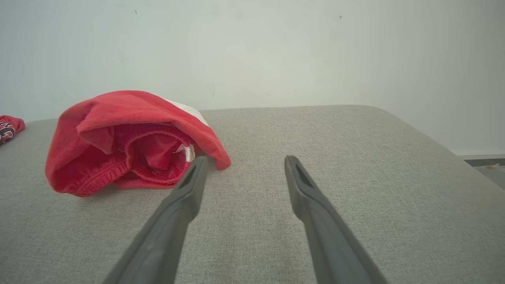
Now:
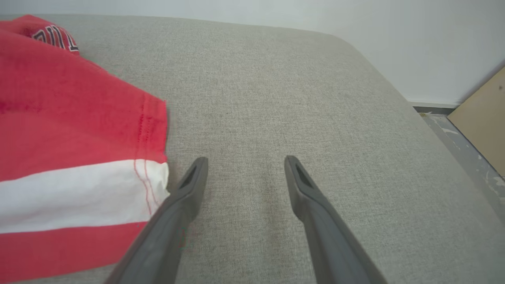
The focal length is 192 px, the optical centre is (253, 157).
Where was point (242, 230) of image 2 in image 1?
hidden
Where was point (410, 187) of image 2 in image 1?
[454, 210]
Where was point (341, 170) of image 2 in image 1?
[388, 197]
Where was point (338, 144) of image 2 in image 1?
[383, 180]
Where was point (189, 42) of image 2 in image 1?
[261, 122]
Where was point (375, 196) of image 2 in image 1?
[422, 215]
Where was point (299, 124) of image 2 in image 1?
[349, 167]
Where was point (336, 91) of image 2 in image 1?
[376, 144]
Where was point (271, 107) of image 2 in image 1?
[325, 157]
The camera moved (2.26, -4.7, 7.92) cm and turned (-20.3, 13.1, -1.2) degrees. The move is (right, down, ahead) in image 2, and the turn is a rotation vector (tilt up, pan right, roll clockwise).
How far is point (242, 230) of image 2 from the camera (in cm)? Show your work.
Same point in image 1: hidden, so can't triangulate
Estimated depth ≈ 13.4 cm
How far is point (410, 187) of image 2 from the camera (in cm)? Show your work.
Same point in image 1: (454, 210)
Lens distortion: too large to triangulate
Estimated depth ≈ 17.5 cm
